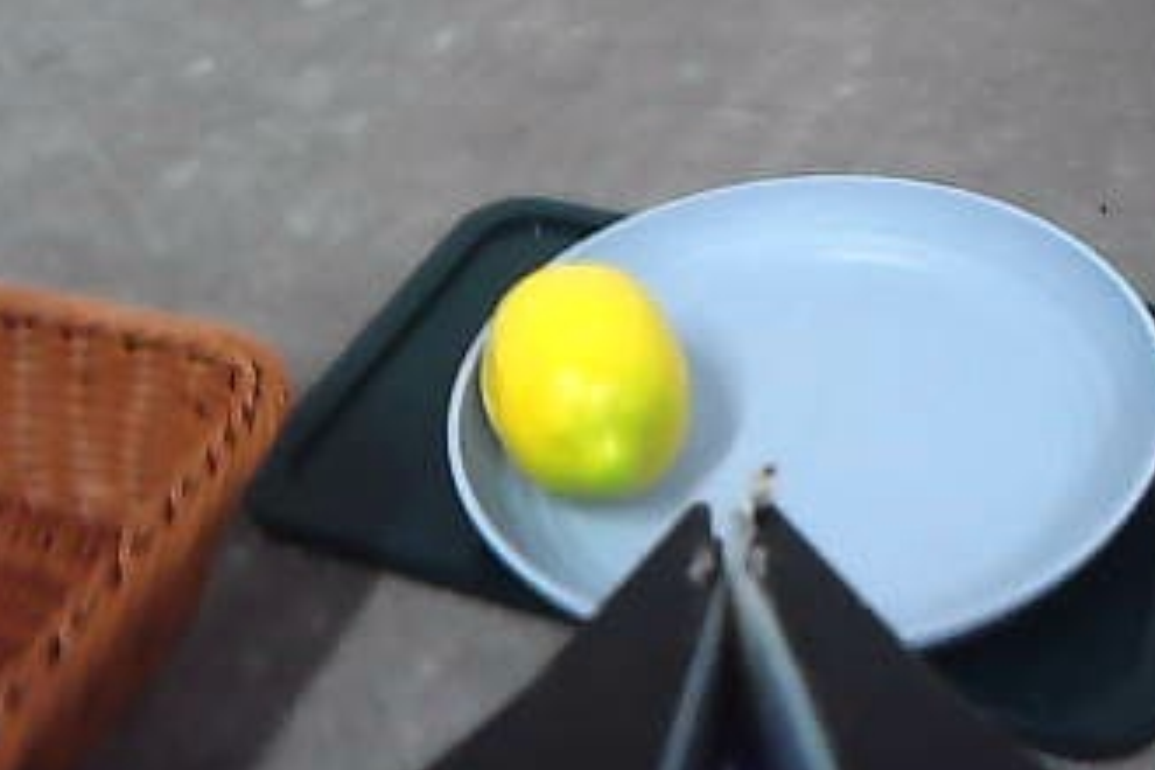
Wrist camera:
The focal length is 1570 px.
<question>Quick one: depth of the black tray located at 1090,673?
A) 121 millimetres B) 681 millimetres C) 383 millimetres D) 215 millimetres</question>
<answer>C)</answer>
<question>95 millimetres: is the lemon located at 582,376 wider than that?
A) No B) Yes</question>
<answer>A)</answer>
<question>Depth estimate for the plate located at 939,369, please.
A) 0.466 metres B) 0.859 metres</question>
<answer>A)</answer>
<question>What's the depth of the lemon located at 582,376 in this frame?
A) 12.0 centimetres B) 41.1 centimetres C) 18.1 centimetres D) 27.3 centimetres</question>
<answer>B)</answer>
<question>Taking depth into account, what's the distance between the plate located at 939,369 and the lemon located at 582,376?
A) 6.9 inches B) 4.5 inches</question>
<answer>B)</answer>
